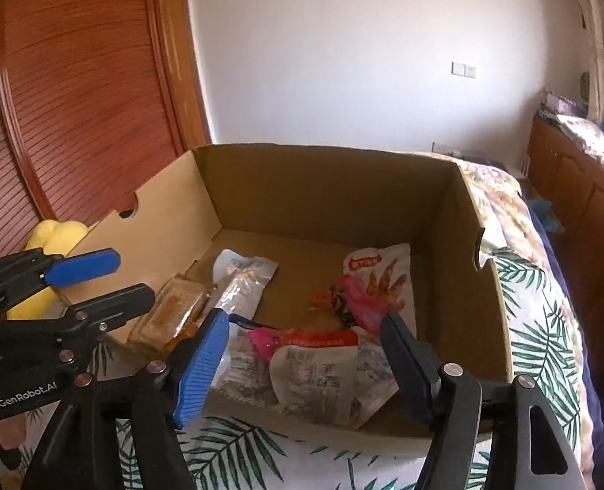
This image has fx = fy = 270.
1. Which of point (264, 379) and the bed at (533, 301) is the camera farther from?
The bed at (533, 301) is farther.
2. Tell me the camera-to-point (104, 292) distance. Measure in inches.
Approximately 8.0 inches.
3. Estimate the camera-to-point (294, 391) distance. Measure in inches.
About 6.8 inches.
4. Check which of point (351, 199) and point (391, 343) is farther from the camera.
Point (351, 199) is the more distant one.
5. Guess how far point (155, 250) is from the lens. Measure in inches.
Its depth is about 10.5 inches.
